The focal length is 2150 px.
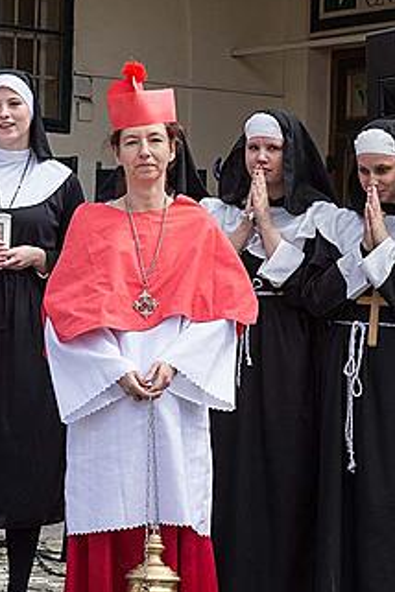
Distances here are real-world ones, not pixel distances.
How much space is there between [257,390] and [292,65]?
9107mm

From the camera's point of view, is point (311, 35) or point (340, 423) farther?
point (311, 35)

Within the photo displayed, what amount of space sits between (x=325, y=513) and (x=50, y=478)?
1152mm

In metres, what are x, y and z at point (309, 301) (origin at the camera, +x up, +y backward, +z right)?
(-0.02, -7.54, 0.39)

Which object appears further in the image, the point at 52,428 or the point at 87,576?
the point at 52,428

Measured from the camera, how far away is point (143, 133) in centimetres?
664

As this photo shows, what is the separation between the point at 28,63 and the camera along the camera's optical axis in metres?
15.3

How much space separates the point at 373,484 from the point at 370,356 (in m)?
0.44

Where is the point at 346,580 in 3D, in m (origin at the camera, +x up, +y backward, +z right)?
(-0.98, -7.43, 0.51)

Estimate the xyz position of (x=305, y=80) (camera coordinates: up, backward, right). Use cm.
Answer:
(164, -1638, 82)

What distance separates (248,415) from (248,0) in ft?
30.1

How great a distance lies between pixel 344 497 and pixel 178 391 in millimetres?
1132

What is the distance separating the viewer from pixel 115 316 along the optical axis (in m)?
6.55

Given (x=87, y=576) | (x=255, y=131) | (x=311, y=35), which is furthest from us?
(x=311, y=35)

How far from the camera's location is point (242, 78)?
53.9 feet

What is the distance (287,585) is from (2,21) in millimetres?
8241

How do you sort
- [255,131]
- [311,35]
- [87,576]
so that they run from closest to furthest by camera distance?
[87,576] < [255,131] < [311,35]

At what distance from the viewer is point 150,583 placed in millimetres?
6235

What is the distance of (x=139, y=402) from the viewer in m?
6.54

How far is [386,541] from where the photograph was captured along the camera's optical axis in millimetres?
7368

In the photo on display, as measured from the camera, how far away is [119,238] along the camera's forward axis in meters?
6.68

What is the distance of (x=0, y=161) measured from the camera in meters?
8.07
